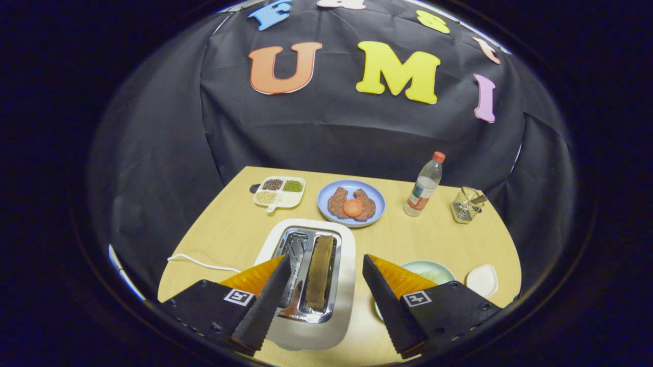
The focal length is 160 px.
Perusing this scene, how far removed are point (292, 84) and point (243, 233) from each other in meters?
0.625

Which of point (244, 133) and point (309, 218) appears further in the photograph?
point (244, 133)

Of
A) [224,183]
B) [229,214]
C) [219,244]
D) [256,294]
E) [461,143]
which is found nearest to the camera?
[256,294]

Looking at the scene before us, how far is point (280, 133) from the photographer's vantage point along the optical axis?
64.5 centimetres

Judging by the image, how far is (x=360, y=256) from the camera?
35.1 cm

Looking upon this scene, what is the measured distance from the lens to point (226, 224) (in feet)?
1.257

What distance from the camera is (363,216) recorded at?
0.442 meters

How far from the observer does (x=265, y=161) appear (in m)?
0.719

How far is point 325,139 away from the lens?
67.4cm

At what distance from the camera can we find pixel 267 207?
46.1 cm

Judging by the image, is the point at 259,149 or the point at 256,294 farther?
the point at 259,149

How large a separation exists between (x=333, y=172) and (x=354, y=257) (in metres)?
0.607

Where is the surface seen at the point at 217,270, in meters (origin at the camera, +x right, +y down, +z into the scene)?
(-0.259, 0.219, 0.252)

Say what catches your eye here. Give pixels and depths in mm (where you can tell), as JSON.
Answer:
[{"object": "pale green plate", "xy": [433, 269], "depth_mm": 281}, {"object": "orange round slice", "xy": [352, 203], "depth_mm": 471}, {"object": "small white dish", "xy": [481, 281]}, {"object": "small wire basket", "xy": [466, 205]}, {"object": "light wooden tabletop", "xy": [229, 235], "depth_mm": 354}, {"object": "red cap", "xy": [438, 157], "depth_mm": 348}]

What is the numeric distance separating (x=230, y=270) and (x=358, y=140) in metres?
0.690

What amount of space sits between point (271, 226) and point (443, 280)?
1.551ft

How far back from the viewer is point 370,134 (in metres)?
0.651

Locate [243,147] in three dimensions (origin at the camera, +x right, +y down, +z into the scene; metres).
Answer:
(-0.409, -0.210, 0.669)
